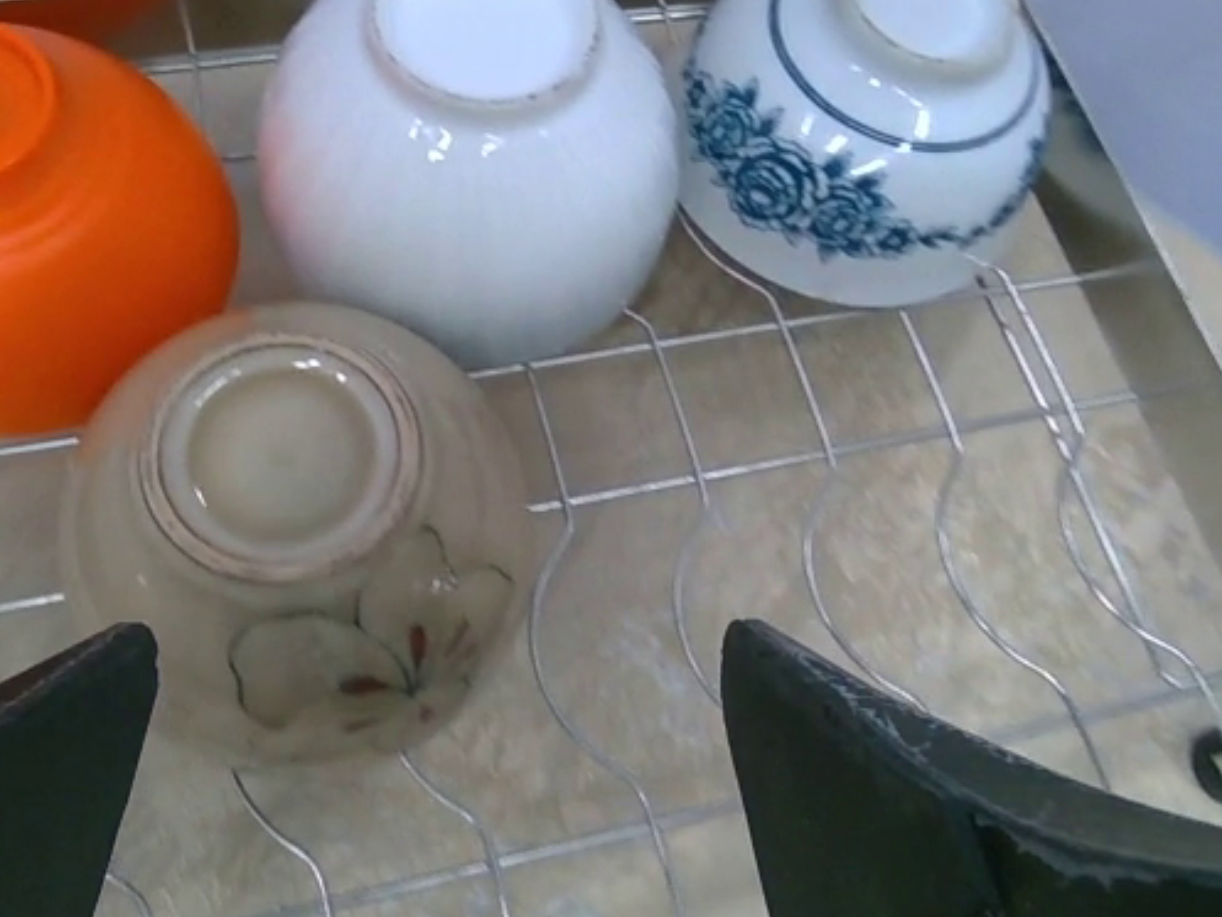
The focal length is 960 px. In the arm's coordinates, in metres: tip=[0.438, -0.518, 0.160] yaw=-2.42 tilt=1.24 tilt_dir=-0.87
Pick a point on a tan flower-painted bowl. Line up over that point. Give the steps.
Tan flower-painted bowl: pixel (293, 497)
Spot straight below the gripper: (427, 706)
Error right in the image ~ -0.027 m
Error up in the image ~ 0.033 m
Image right, in the arm's axes = (cos(yaw), sin(yaw)) = (cos(-2.42), sin(-2.42)) = (-0.751, -0.661)
Image up, in the arm's axes = (-sin(yaw), cos(yaw)) = (0.661, -0.751)
Move = error right * image right + error up * image up = -0.027 * (-0.751, -0.661) + 0.033 * (0.661, -0.751) = (0.042, -0.007) m
Target = tip + move = (0.438, -0.518) + (0.042, -0.007) = (0.480, -0.525) m
Length of the move = sqrt(0.042**2 + (-0.007)**2) = 0.043 m
Lined up already (within 0.02 m)? 0.043 >= 0.02, so no
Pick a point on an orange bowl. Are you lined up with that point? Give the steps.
Orange bowl: pixel (11, 215)
Spot straight below the gripper: (427, 706)
Error right in the image ~ -0.093 m
Error up in the image ~ 0.098 m
Image right, in the arm's axes = (cos(yaw), sin(yaw)) = (cos(-2.42), sin(-2.42)) = (-0.751, -0.661)
Image up, in the arm's axes = (-sin(yaw), cos(yaw)) = (0.661, -0.751)
Move = error right * image right + error up * image up = -0.093 * (-0.751, -0.661) + 0.098 * (0.661, -0.751) = (0.135, -0.012) m
Target = tip + move = (0.438, -0.518) + (0.135, -0.012) = (0.573, -0.530) m
Length of the move = sqrt(0.135**2 + (-0.012)**2) = 0.136 m
Lined up (within 0.02 m)? 0.136 >= 0.02, so no
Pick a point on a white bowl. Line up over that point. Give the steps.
White bowl: pixel (866, 84)
Spot straight below the gripper: (427, 706)
Error right in the image ~ 0.108 m
Error up in the image ~ 0.155 m
Image right, in the arm's axes = (cos(yaw), sin(yaw)) = (cos(-2.42), sin(-2.42)) = (-0.751, -0.661)
Image up, in the arm's axes = (-sin(yaw), cos(yaw)) = (0.661, -0.751)
Move = error right * image right + error up * image up = 0.108 * (-0.751, -0.661) + 0.155 * (0.661, -0.751) = (0.021, -0.188) m
Target = tip + move = (0.438, -0.518) + (0.021, -0.188) = (0.459, -0.706) m
Length of the move = sqrt(0.021**2 + (-0.188)**2) = 0.189 m
Lined up already (within 0.02 m)? 0.189 >= 0.02, so no
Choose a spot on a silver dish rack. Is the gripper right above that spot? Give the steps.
Silver dish rack: pixel (987, 495)
Spot straight below the gripper: (427, 706)
Error right in the image ~ 0.185 m
Error up in the image ~ 0.086 m
Image right, in the arm's axes = (cos(yaw), sin(yaw)) = (cos(-2.42), sin(-2.42)) = (-0.751, -0.661)
Image up, in the arm's axes = (-sin(yaw), cos(yaw)) = (0.661, -0.751)
Move = error right * image right + error up * image up = 0.185 * (-0.751, -0.661) + 0.086 * (0.661, -0.751) = (-0.082, -0.187) m
Target = tip + move = (0.438, -0.518) + (-0.082, -0.187) = (0.356, -0.705) m
Length of the move = sqrt((-0.082)**2 + (-0.187)**2) = 0.204 m
Lined up (within 0.02 m)? 0.204 >= 0.02, so no
